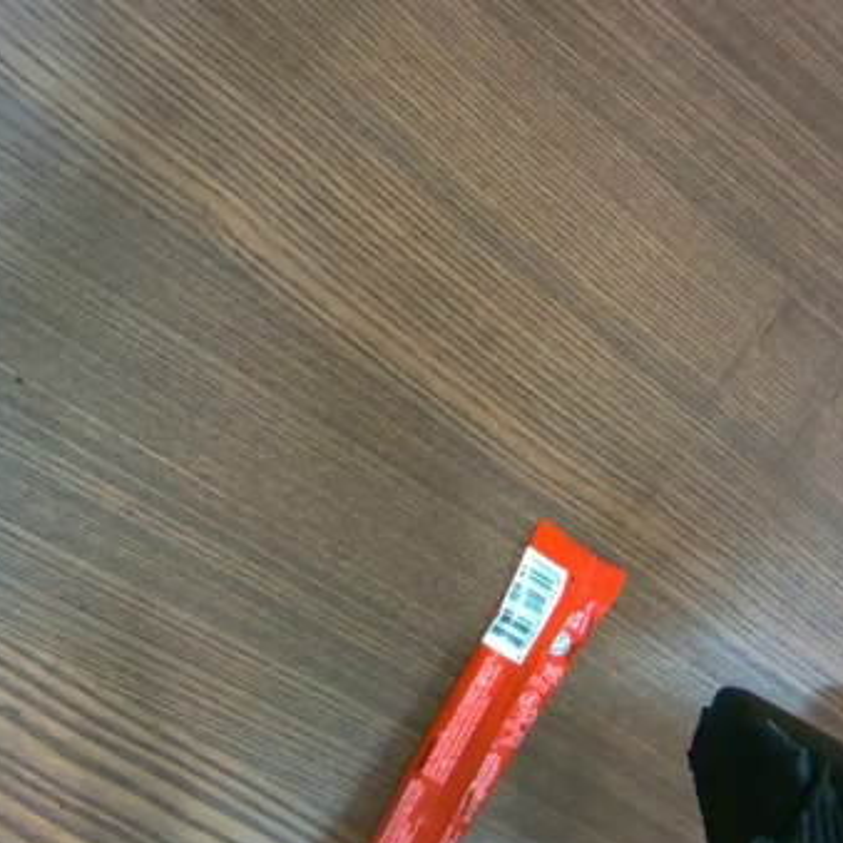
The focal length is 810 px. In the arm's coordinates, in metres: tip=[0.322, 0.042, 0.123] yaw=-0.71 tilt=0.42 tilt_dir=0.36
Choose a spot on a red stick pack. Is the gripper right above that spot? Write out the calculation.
Red stick pack: pixel (565, 585)
Where the gripper would land: (199, 523)
Gap right in the image ~ 0.113 m
Gap up in the image ~ -0.022 m
Image right, in the arm's axes = (cos(yaw), sin(yaw)) = (cos(-0.71), sin(-0.71)) = (0.758, -0.652)
Image up, in the arm's axes = (-sin(yaw), cos(yaw)) = (0.652, 0.758)
Move = gap right * image right + gap up * image up = 0.113 * (0.758, -0.652) + (-0.022) * (0.652, 0.758) = (0.071, -0.090) m
Target = tip + move = (0.322, 0.042) + (0.071, -0.090) = (0.393, -0.048) m
Distance to move = sqrt(0.071**2 + (-0.090)**2) = 0.115 m
Lined up (within 0.02 m)? 0.115 >= 0.02, so no
